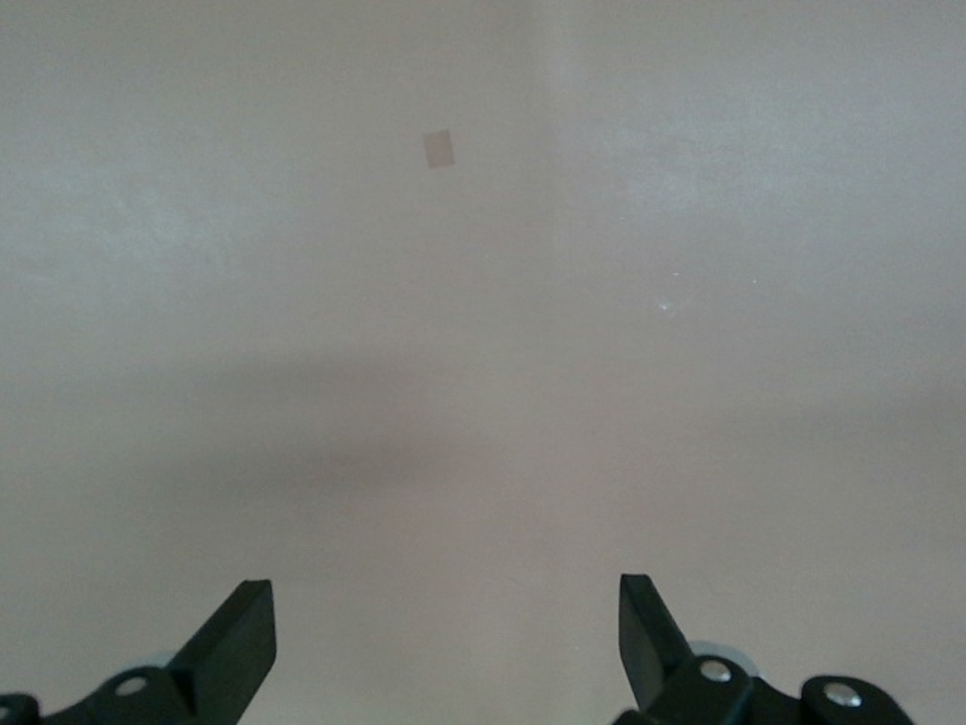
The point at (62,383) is 0 mm above the table.
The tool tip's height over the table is 387 mm.
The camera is 534 mm above the table.
